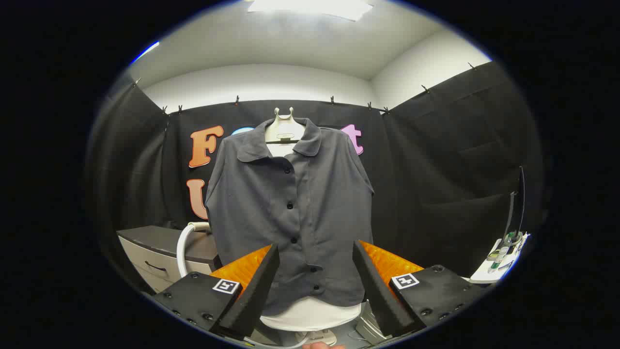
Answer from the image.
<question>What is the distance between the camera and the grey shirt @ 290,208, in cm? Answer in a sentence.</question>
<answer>From the viewpoint of this photo, the grey shirt @ 290,208 is 37.6cm away.</answer>
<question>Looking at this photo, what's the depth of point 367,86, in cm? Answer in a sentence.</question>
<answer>From the viewpoint of this photo, point 367,86 is 206.4cm away.</answer>
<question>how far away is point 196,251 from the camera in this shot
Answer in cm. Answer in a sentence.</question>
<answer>Point 196,251 appears at a camera distance of 33.2cm.</answer>
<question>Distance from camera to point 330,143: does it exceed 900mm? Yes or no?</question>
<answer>no</answer>
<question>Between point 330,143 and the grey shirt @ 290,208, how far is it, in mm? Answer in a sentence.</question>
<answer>In the real scene, the grey shirt @ 290,208 and point 330,143 are separated by 247mm, point to point.</answer>
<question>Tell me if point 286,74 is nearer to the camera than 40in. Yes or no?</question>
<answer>no</answer>
